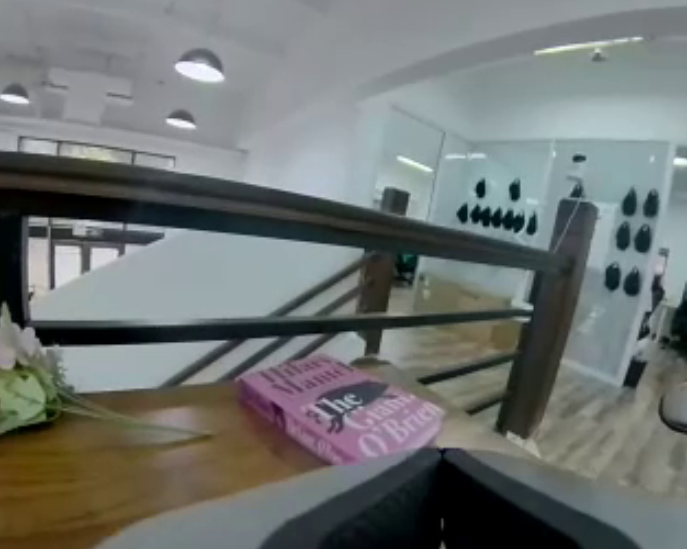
The z-distance from the camera to the surface at (606, 91) is 2.42m.
distance from the surface at (246, 40) to the surface at (159, 258) is roughly 3.77m
In camera coordinates, the surface at (159, 258) has a depth of 1.84m.
